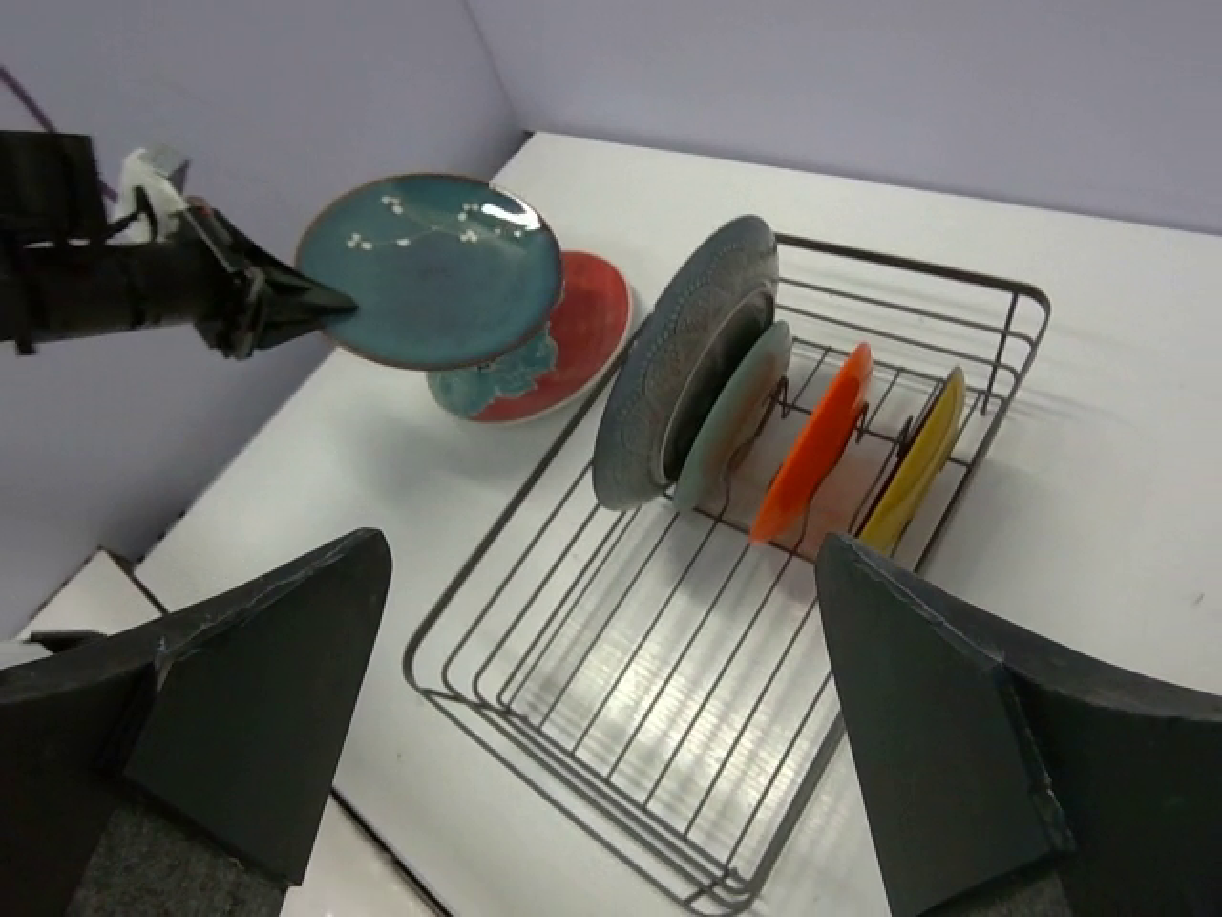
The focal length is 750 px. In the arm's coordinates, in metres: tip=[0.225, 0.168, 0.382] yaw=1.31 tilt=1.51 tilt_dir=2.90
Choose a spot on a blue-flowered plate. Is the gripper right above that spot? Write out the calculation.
Blue-flowered plate: pixel (715, 310)
Going straight down, the gripper lands at: (828, 842)
Gap right in the picture: about -0.005 m
Gap up in the picture: about 0.246 m
Picture right, in the arm's axes = (cos(yaw), sin(yaw)) = (cos(1.31), sin(1.31)) = (0.258, 0.966)
Picture up, in the arm's axes = (-sin(yaw), cos(yaw)) = (-0.966, 0.258)
Move = gap right * picture right + gap up * picture up = -0.005 * (0.258, 0.966) + 0.246 * (-0.966, 0.258) = (-0.239, 0.059) m
New position = tip + move = (0.225, 0.168) + (-0.239, 0.059) = (-0.014, 0.227) m
Length of the move = sqrt((-0.239)^2 + 0.059^2) = 0.246 m
Lined up (within 0.02 m)? 0.246 >= 0.02, so no
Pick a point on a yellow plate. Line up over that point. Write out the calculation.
Yellow plate: pixel (898, 505)
Going straight down, the gripper lands at: (828, 842)
Gap right in the picture: about 0.072 m
Gap up in the picture: about 0.144 m
Picture right, in the arm's axes = (cos(yaw), sin(yaw)) = (cos(1.31), sin(1.31)) = (0.258, 0.966)
Picture up, in the arm's axes = (-sin(yaw), cos(yaw)) = (-0.966, 0.258)
Move = gap right * picture right + gap up * picture up = 0.072 * (0.258, 0.966) + 0.144 * (-0.966, 0.258) = (-0.121, 0.107) m
New position = tip + move = (0.225, 0.168) + (-0.121, 0.107) = (0.104, 0.275) m
Length of the move = sqrt((-0.121)^2 + 0.107^2) = 0.162 m
Lined up before moving (within 0.02 m)? 0.162 >= 0.02, so no
